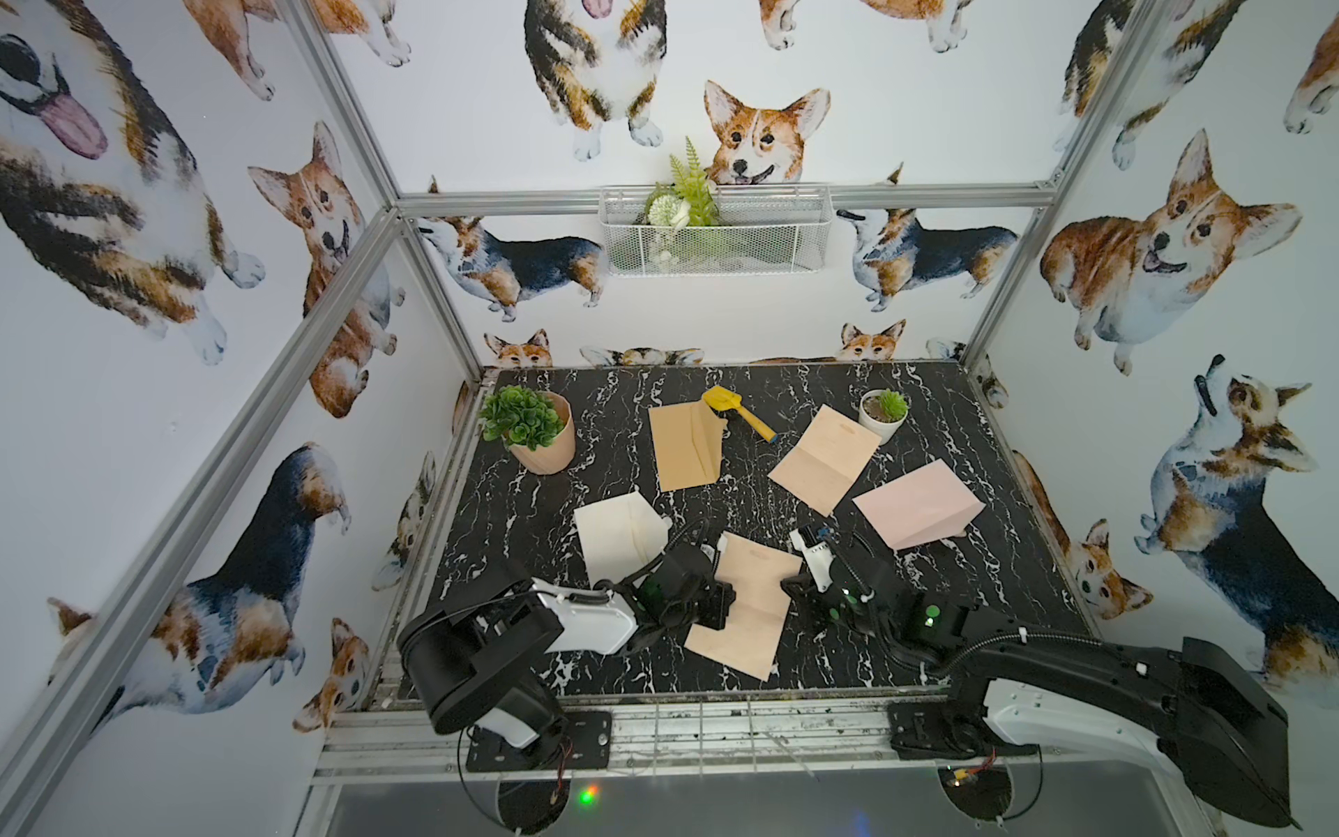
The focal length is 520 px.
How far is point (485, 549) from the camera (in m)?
0.953
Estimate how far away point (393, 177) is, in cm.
91.4
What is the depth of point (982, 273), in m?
1.104
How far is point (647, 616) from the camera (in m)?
0.668
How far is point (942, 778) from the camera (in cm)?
72.3
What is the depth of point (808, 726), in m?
0.770
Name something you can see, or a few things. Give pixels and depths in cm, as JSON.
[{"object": "pink envelope", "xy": [931, 503], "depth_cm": 101.2}, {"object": "brown kraft envelope", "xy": [688, 437], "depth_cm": 110.5}, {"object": "fern and white flower", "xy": [678, 205], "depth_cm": 83.6}, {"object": "green plant in terracotta pot", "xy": [539, 427], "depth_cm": 92.9}, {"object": "yellow toy shovel", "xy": [723, 400], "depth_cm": 115.1}, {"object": "small plant in white pot", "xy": [885, 410], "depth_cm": 102.7}]
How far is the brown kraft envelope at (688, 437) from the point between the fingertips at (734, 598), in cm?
35.3
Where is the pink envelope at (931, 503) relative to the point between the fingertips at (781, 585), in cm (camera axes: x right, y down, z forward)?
32.0, -9.4, 19.5
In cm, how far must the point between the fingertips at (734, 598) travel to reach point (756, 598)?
3.8
